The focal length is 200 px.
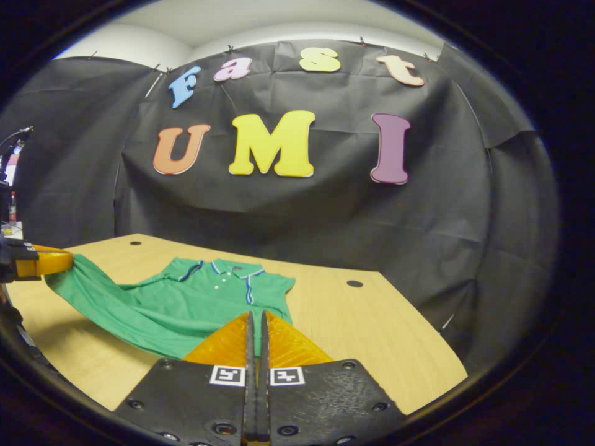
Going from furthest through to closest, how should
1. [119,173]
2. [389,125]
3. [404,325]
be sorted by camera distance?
[119,173] > [389,125] > [404,325]

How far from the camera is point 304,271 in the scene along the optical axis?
67.1 cm

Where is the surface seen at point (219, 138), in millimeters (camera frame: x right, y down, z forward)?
(-332, -436, 757)

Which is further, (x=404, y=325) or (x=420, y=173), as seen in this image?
(x=420, y=173)

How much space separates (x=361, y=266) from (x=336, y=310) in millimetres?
360

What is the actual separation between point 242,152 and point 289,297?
25.41 inches

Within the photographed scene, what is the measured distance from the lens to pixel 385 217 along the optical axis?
0.69 metres

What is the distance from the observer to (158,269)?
467 millimetres

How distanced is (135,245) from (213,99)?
2.895 ft

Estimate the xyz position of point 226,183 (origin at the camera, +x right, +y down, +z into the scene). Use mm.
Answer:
(-289, -188, 764)

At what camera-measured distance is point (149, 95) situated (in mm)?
708

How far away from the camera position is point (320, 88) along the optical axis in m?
0.65

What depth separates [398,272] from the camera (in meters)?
0.69

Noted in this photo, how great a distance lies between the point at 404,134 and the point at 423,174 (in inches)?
7.16

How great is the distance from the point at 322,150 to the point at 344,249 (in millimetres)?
431

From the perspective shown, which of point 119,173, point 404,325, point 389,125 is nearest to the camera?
point 404,325

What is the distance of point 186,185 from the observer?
2.535ft

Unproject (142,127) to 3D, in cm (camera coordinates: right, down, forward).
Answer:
(-84.1, -64.7, 72.9)

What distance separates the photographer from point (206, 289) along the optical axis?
425 millimetres

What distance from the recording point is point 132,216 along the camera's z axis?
2.608 ft

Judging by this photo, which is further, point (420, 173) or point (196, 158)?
point (196, 158)

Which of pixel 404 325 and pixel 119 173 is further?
pixel 119 173

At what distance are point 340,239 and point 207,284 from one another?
507 millimetres
